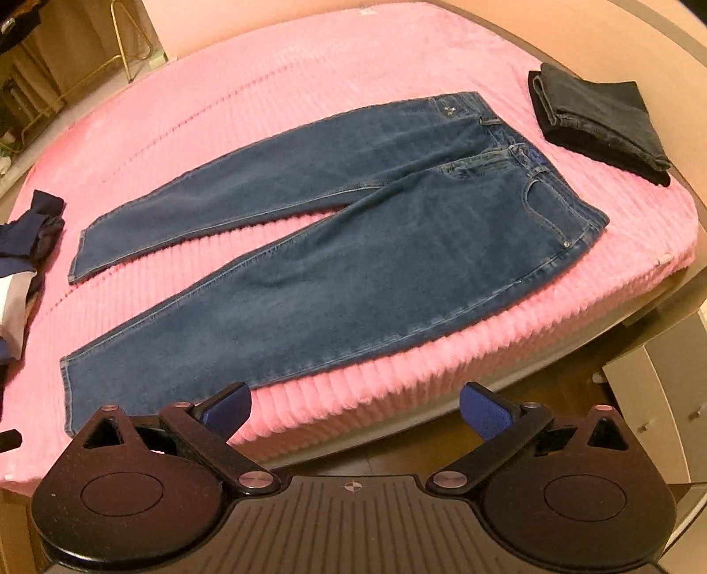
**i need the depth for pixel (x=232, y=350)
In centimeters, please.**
Around 38.4 centimeters

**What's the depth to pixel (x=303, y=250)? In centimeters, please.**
Around 42.6 centimeters

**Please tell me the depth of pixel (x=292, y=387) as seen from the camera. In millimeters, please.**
Around 366 millimeters

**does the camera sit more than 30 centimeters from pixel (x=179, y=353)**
Yes

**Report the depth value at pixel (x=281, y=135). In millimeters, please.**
Around 539 millimeters

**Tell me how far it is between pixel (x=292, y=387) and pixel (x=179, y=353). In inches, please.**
Around 6.4 inches

